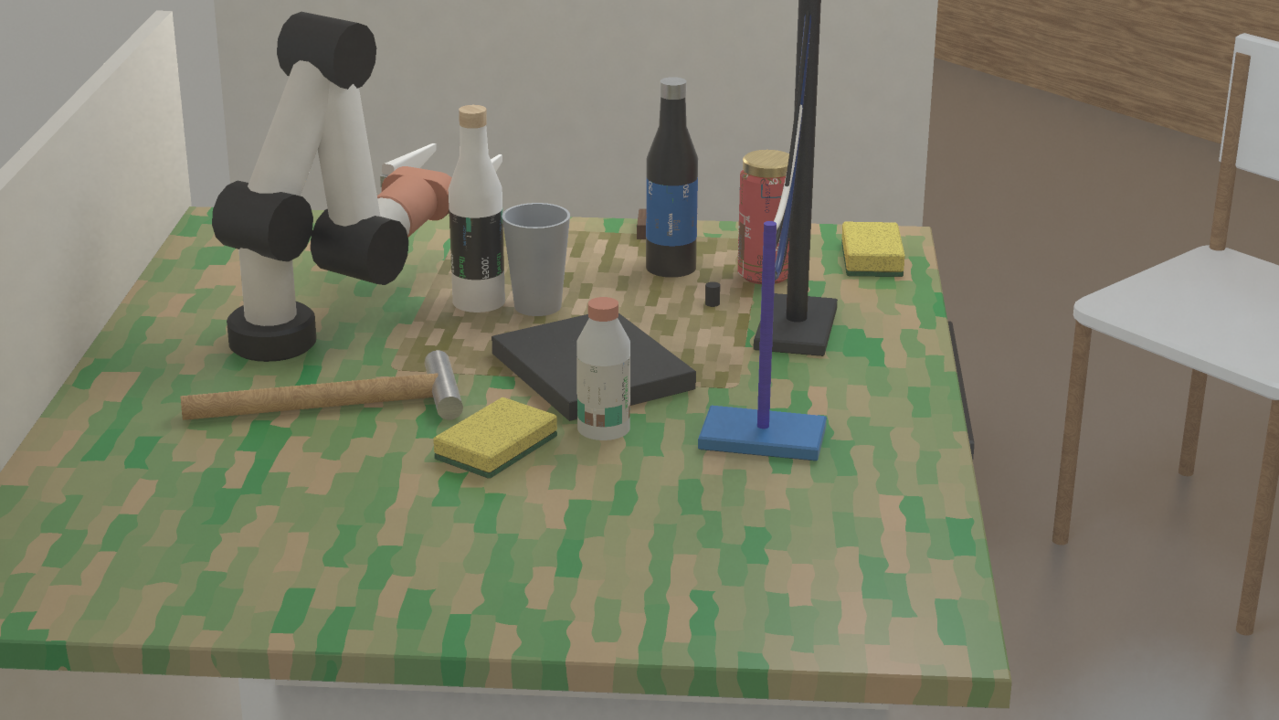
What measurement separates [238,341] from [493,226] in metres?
0.31

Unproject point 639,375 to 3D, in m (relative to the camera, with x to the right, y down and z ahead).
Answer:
(0.000, 0.017, 2.100)

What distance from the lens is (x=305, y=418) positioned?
2060mm

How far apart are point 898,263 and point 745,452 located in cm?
48.3

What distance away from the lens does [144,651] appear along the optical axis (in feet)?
5.55

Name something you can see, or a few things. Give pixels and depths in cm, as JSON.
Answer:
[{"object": "hammer", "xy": [335, 394], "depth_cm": 206.7}, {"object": "cup", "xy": [536, 256], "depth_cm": 224.5}]

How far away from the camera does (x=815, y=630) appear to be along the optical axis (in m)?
1.72

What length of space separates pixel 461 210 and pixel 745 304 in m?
0.34

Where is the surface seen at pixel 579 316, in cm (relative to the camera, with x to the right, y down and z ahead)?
(-6.6, -4.8, 223.2)

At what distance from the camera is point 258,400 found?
2.05 m

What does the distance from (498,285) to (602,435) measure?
34.1 centimetres

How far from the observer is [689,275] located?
2.39 meters

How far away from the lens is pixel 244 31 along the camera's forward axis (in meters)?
2.73

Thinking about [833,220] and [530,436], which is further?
[833,220]

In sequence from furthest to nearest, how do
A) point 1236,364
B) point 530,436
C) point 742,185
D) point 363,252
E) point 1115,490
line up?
1. point 1115,490
2. point 1236,364
3. point 742,185
4. point 363,252
5. point 530,436

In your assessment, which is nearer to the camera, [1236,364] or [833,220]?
[833,220]

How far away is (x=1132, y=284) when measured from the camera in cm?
347.9

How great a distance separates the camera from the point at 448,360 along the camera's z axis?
2133 millimetres
